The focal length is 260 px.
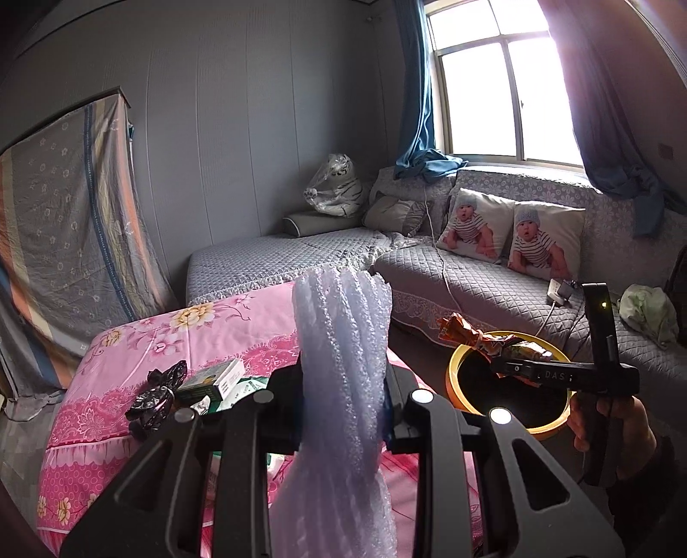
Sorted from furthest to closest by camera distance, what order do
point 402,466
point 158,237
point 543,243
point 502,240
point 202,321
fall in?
1. point 158,237
2. point 502,240
3. point 543,243
4. point 202,321
5. point 402,466

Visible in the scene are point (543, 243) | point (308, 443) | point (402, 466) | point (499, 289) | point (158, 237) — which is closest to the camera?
point (308, 443)

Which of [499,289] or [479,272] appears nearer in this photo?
[499,289]

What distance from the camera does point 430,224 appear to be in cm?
159.6

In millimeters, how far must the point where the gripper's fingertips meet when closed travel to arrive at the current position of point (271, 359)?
359

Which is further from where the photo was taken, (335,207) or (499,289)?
(335,207)

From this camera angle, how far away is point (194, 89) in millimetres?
1349

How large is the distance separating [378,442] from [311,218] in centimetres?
195.2

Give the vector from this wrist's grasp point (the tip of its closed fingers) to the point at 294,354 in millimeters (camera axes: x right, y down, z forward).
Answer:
(-87, 101, 325)

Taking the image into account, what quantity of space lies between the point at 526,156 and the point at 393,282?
145.5cm

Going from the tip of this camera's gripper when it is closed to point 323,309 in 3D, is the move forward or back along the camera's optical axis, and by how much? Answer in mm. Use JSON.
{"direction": "back", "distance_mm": 44}

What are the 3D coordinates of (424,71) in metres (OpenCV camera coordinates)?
(0.630, -1.602, 1.502)

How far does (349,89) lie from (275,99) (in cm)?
74.4

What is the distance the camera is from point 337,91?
6.438 feet

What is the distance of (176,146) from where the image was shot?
4.751 feet

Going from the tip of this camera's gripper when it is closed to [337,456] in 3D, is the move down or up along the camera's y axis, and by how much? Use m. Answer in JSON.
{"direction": "down", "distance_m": 0.020}

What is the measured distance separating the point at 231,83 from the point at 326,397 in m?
2.264

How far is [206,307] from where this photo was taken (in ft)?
2.117

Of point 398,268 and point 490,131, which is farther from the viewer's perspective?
point 490,131

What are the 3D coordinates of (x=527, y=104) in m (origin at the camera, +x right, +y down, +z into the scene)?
(1.352, -1.289, 1.258)

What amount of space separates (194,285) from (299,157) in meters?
1.407

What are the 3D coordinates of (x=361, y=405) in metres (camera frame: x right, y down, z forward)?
(0.005, 0.038, 0.072)

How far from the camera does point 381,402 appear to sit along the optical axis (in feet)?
0.246

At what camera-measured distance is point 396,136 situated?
2.288m

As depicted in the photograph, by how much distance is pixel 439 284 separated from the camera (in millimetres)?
1025

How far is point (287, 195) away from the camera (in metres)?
2.062

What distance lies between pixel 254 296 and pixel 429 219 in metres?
1.358
